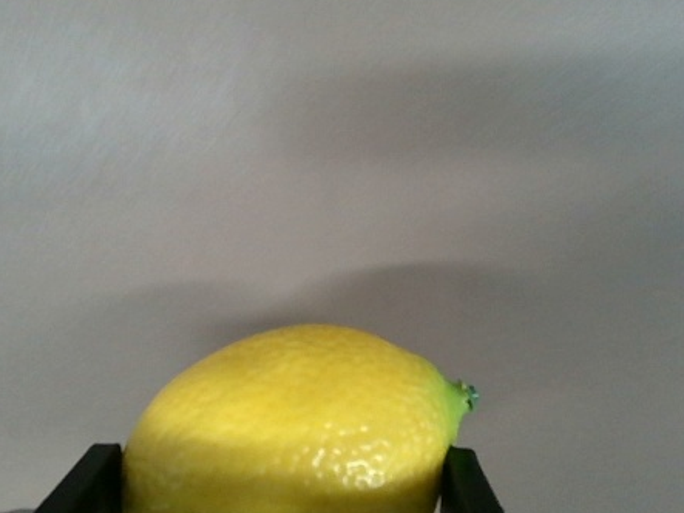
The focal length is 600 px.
Which of these two is further from the camera: the lemon at pixel (298, 465), pixel (243, 173)? Answer: Pixel (243, 173), by depth.
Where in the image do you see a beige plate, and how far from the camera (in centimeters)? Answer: No beige plate in view, so I can't say.
Taking depth into account, what's the distance between pixel (155, 183) and pixel (47, 113), in centimeters? Answer: I get 4.1 cm.
